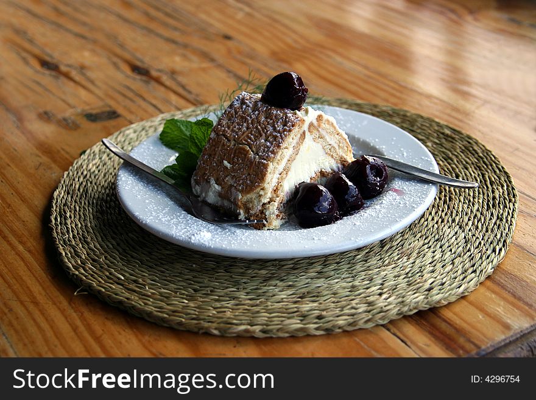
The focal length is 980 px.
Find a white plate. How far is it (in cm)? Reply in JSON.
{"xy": [287, 237], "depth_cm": 52.5}
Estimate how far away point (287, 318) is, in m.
0.501
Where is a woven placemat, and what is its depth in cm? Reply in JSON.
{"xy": [296, 281], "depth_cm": 52.6}
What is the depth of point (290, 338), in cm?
49.7
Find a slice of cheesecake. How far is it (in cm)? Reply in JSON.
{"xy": [266, 157], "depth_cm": 55.8}
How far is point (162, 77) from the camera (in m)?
0.812
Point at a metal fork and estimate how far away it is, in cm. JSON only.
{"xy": [192, 198], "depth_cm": 57.9}
